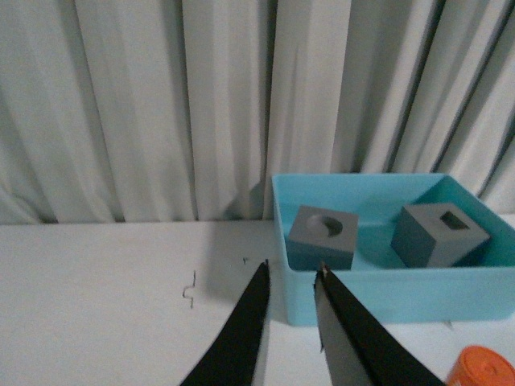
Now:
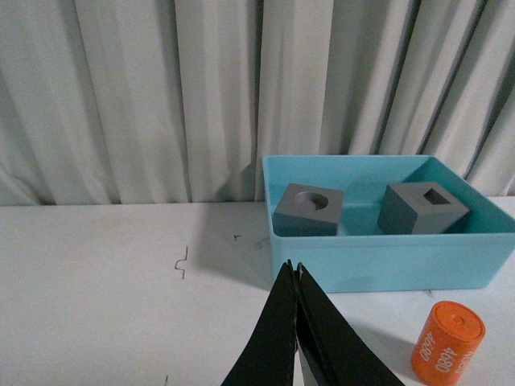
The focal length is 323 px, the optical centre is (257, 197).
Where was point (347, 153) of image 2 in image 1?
[359, 170]
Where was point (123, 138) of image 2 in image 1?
[127, 156]
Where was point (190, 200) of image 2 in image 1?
[196, 218]
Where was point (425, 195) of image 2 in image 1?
[442, 219]
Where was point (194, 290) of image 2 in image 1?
[203, 321]
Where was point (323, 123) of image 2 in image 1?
[336, 140]
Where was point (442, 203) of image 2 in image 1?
[461, 227]
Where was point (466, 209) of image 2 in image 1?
[486, 235]
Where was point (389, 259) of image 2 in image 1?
[408, 292]
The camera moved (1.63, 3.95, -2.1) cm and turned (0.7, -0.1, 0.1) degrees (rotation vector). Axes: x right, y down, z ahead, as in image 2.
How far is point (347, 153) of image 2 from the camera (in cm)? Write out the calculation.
Match in image 1: (359, 170)
Lens distortion: small
With the camera's turn undone = (359, 170) rotated by (-0.7, 0.1, -0.1) degrees = (359, 174)
Parallax in y = 174 - 153 = 21 px
Pixels from centre = 174 - 197 = -23 px
Depth = (focal length × move down - pixels from centre × move ahead) / parallax = (323 × 3.95 - (-23) × (-2.1)) / 21 = (1275.85 - 48.3) / 21 = 1227.55 / 21 = 58.5 cm
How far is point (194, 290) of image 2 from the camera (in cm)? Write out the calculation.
Match in image 1: (203, 321)
Lens distortion: small
With the camera's turn undone = (203, 321) rotated by (-0.7, 0.1, -0.1) degrees = (204, 326)
Parallax in y = 326 - 290 = 36 px
Pixels from centre = 326 - 197 = 129 px
Depth = (focal length × move down - pixels from centre × move ahead) / parallax = (323 × 3.95 - 129 × (-2.1)) / 36 = (1275.85 - (-270.9)) / 36 = 1546.75 / 36 = 43.0 cm
